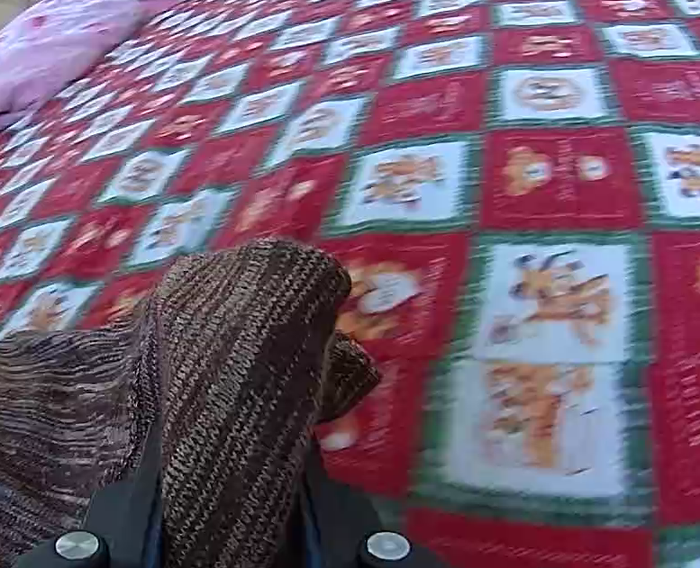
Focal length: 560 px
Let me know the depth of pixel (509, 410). 208 millimeters
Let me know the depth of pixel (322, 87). 496 millimeters
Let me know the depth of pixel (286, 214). 357 millimeters
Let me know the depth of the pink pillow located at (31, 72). 973 millimeters
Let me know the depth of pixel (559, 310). 236 millimeters
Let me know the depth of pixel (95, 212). 479 millimeters
